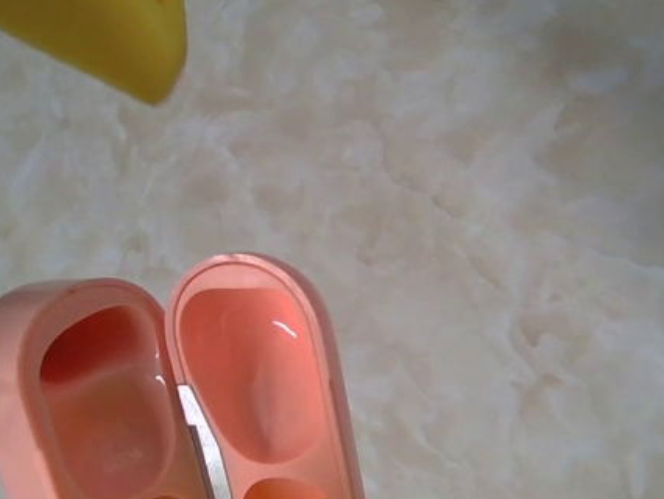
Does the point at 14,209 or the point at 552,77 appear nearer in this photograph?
the point at 552,77

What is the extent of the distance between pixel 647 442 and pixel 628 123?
0.452 feet

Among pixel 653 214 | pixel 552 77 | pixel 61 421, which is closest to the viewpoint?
pixel 61 421

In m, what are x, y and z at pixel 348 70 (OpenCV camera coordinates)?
(0.009, -0.097, 0.345)

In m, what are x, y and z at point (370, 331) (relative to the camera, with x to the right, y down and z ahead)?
(0.018, 0.039, 0.286)

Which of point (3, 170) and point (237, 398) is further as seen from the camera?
point (3, 170)

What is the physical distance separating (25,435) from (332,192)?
244 mm

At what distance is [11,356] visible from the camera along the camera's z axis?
88 millimetres

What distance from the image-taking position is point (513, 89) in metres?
0.300

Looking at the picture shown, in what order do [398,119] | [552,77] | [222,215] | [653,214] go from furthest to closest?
[222,215] > [398,119] > [552,77] > [653,214]

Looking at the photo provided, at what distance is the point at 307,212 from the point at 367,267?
4.7 centimetres

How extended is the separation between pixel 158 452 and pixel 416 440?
0.175m

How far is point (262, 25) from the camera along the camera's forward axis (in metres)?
0.383

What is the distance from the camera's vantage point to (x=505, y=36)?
313 millimetres

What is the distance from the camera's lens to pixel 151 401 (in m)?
0.104

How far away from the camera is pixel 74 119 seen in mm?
424

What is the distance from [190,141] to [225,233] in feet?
0.228

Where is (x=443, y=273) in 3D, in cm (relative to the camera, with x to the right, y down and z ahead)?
(5.1, 1.1, 28.1)

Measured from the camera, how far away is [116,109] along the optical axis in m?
0.410

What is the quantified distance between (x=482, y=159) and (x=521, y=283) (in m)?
0.065

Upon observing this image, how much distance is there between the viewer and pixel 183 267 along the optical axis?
0.343m

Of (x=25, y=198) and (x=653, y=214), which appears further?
(x=25, y=198)

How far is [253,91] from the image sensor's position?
0.368 m
